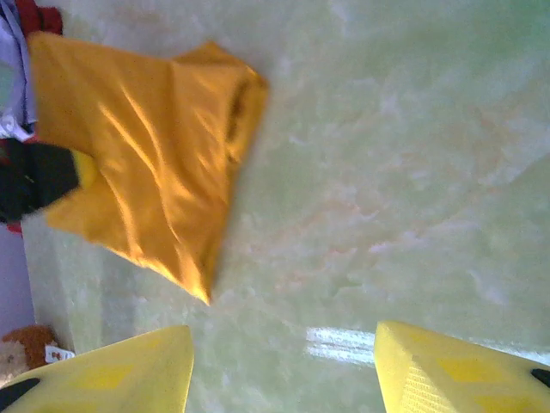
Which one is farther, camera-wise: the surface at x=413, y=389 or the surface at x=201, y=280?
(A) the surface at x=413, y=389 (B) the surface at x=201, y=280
(B)
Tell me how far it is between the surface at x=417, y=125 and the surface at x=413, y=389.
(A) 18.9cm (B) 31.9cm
(A)
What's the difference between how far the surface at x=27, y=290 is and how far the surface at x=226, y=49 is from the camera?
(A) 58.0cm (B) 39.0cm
(B)
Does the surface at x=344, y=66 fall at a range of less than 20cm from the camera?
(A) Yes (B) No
(B)
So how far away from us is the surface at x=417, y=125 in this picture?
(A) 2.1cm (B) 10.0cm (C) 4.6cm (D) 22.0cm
(D)
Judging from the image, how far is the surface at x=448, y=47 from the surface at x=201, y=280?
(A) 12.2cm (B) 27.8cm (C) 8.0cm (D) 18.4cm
(B)
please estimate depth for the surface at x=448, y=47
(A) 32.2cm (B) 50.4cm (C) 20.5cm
(C)
